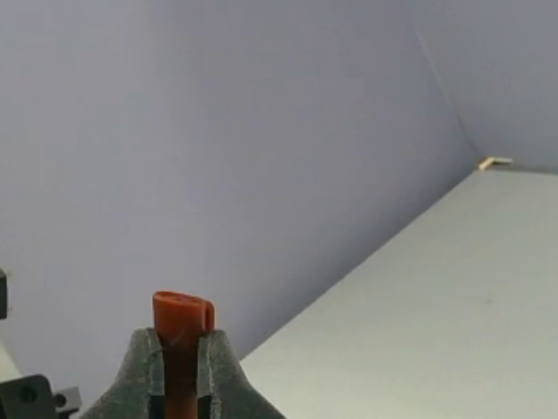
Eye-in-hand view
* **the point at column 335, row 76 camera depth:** 34.9 inches
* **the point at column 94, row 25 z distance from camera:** 29.2 inches
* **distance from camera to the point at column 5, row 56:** 27.6 inches
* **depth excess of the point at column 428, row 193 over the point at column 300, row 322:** 5.1 inches
